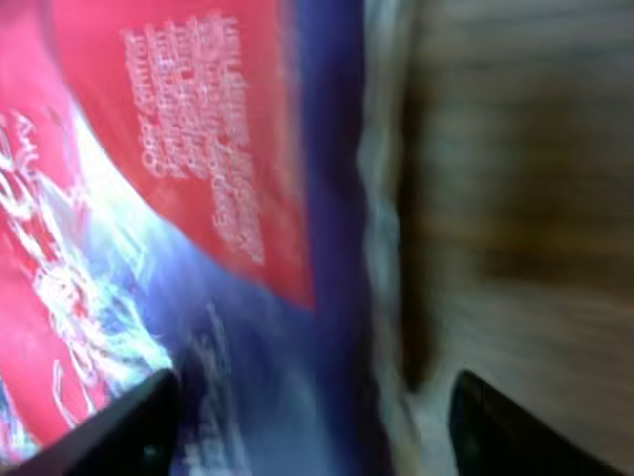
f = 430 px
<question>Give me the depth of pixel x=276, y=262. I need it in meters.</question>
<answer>about 0.084 m</answer>
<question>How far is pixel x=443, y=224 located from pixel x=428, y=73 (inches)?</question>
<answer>about 1.6 in</answer>
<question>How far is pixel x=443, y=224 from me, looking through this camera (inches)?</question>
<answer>about 4.7 in</answer>
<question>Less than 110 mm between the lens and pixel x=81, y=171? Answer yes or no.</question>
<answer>yes</answer>
